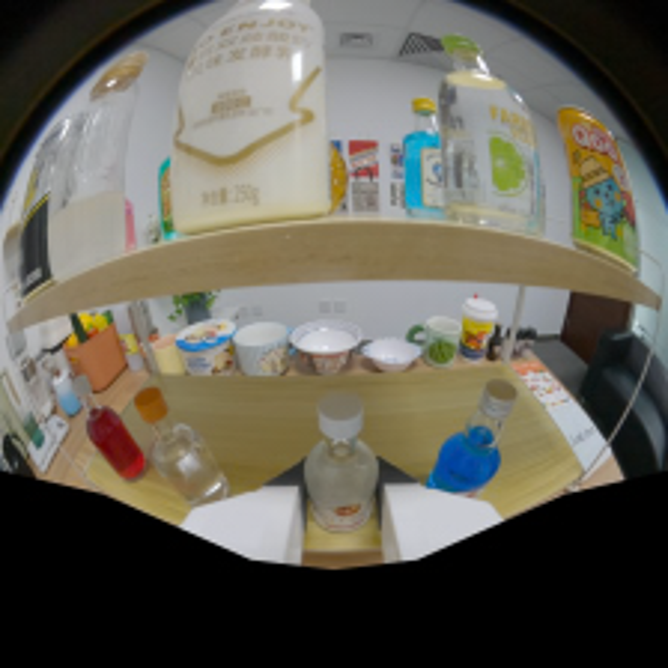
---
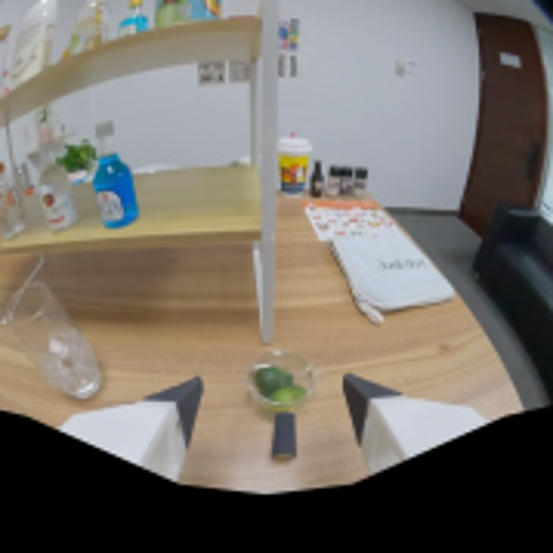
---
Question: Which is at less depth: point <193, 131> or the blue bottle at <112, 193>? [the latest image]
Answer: The blue bottle at <112, 193>.

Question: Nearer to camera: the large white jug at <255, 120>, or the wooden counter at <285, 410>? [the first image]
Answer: The large white jug.

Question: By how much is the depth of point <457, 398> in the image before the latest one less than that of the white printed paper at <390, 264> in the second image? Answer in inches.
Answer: 7.4 inches.

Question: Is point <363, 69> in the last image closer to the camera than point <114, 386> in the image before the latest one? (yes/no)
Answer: No.

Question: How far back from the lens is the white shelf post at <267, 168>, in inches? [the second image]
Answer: Approximately 7.4 inches.

